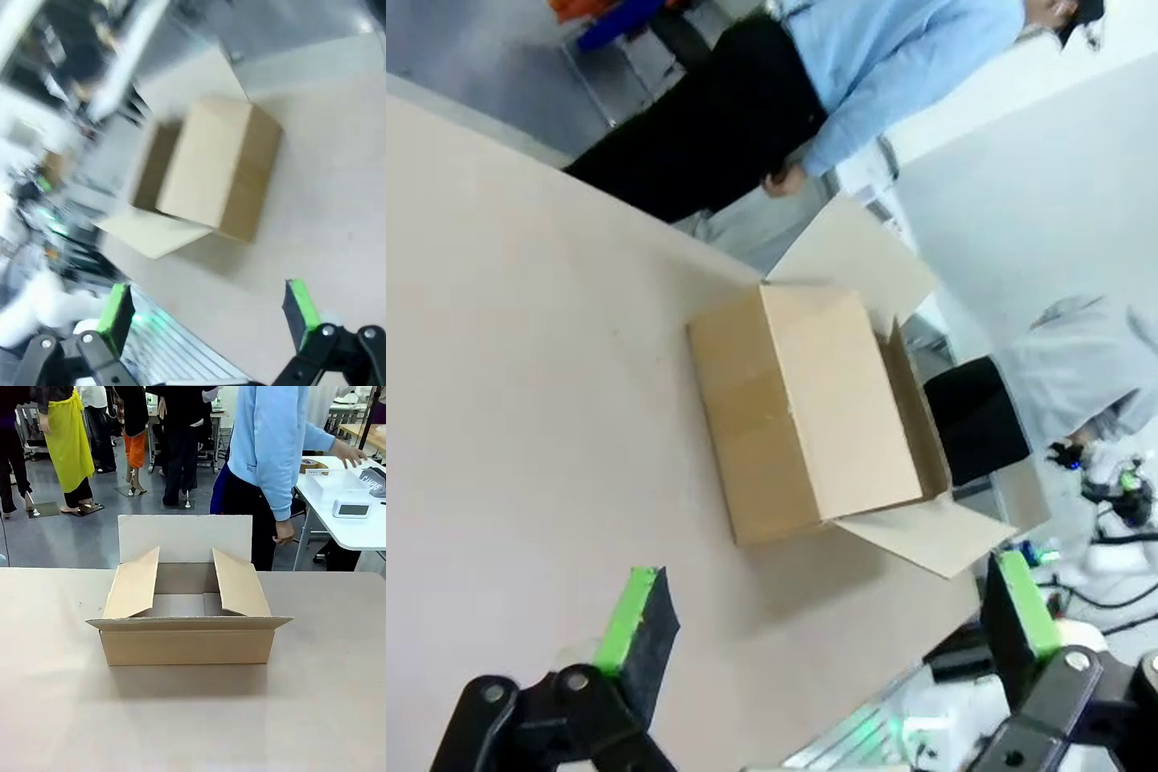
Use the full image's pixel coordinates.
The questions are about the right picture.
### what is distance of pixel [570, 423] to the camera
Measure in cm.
53.7 centimeters

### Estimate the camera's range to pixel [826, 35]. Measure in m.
0.924 meters

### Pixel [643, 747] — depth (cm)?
7.9 centimeters

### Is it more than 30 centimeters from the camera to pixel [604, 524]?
yep

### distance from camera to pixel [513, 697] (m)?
0.084 meters

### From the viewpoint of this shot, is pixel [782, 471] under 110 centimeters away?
yep

